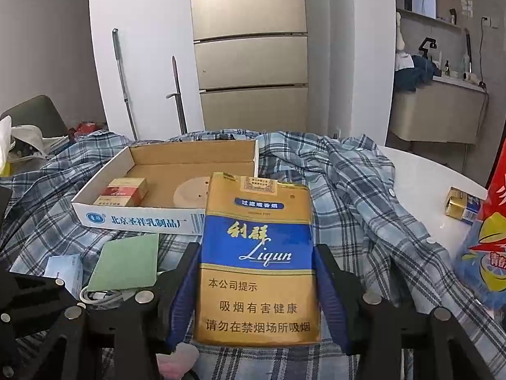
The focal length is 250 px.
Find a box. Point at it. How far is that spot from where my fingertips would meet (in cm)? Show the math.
Where the fingertips would meet: at (257, 253), depth ~ 12.9 cm
Box: at (256, 298), depth ~ 9.7 cm
Forward = object depth - fingertip depth = 9.7 - 12.9 = -3.2 cm
Right of the fingertips ~ 0.0 cm
Down from the fingertips ~ 1.1 cm
Distance = sqrt(forward**2 + right**2 + down**2) = sqrt((-3.2)**2 + 0.0**2 + 1.1**2) = 3.4 cm
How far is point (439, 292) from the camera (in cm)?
15.9
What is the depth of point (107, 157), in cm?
48.1
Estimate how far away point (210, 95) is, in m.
1.153
